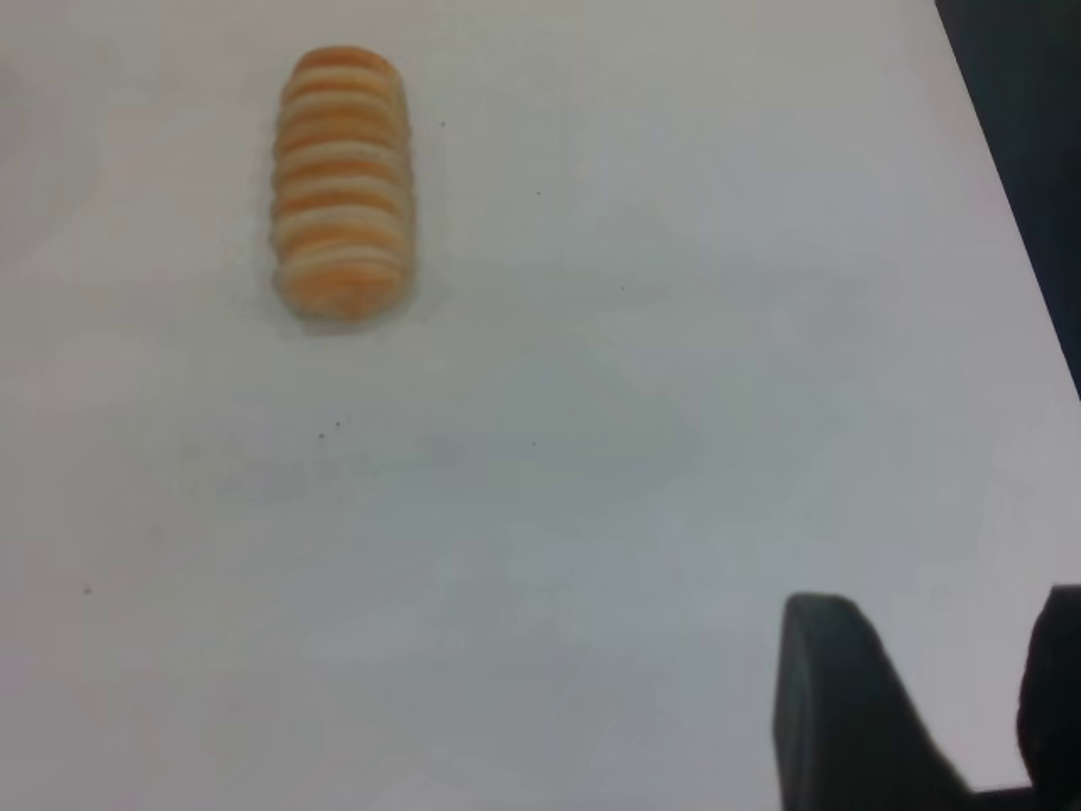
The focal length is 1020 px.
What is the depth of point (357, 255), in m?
0.45
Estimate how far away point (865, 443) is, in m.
0.47
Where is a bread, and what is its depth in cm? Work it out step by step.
Pixel: (343, 185)
Edge pixels: (272, 185), (412, 185)
Apparent span = 412 − 272 = 140 px
True span ≈ 6.4 cm
Depth = focal length × true span / apparent span = 1020 × 6.4 / 140 = 46.6 cm
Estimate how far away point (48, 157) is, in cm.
51.6
